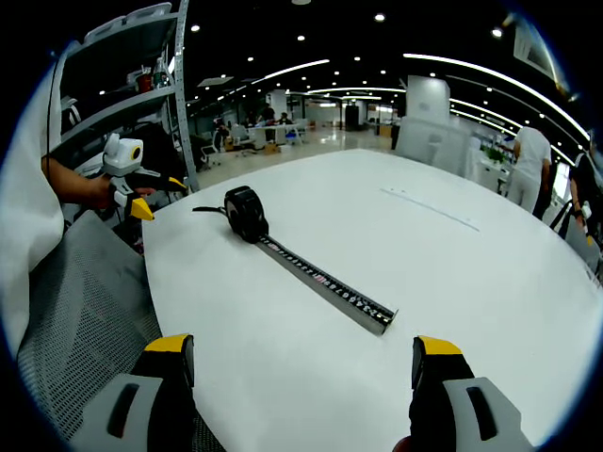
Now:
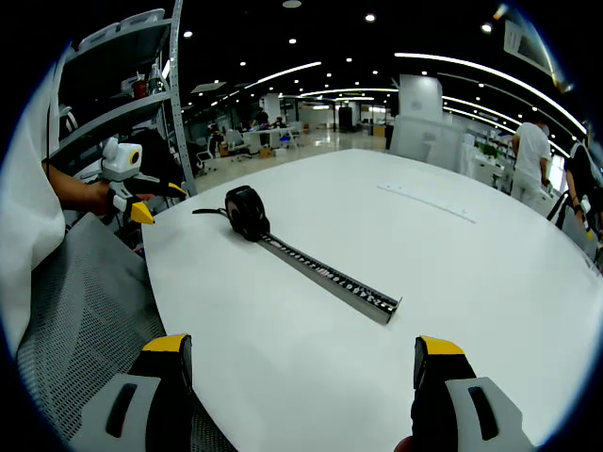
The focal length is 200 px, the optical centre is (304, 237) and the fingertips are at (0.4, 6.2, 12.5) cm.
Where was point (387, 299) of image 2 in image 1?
[383, 310]
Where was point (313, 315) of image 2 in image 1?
[307, 323]
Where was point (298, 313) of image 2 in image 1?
[292, 319]
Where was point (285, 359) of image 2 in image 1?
[281, 362]
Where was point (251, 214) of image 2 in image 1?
[249, 216]
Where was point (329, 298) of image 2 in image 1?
[325, 306]
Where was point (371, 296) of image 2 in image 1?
[367, 306]
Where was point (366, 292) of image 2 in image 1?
[363, 301]
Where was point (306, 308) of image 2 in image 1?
[301, 315]
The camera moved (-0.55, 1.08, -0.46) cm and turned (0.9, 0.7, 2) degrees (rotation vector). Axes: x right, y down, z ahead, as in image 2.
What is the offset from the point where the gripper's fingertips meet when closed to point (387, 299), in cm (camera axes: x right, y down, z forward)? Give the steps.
Same point in image 1: (383, 310)
Lens distortion: too large to triangulate
Depth by eye ≈ 20.0 cm
Right of the camera ≈ 9.1 cm
Down from the camera ≈ 6.8 cm
Offset = (right, down, depth) − fingertips = (9.1, 6.8, 20.0) − (0.4, 6.2, 12.5) = (8.7, 0.6, 7.5) cm
Between the fingers? no
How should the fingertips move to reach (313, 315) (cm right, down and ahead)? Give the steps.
Same point in image 1: (307, 323)
Lens distortion: small
Without the rotation = (307, 323) rotated by (-0.9, -0.7, -2) degrees = (308, 327)
Shift in y = 327 − 315 = 12 px
Pixels from centre = 327 − 237 = 90 px
Depth = (focal length × move down − pixels from centre × move ahead) / shift = (200 × 1.08 − 90 × (-0.46)) / 12 = (216 − (-41.4)) / 12 = 257.4 / 12 = 21.4 cm
Right of the camera ≈ 1.0 cm
Down from the camera ≈ 8.8 cm
Offset = (right, down, depth) − fingertips = (1.0, 8.8, 21.4) − (0.4, 6.2, 12.5) = (0.6, 2.6, 8.9) cm
Between the fingers? no
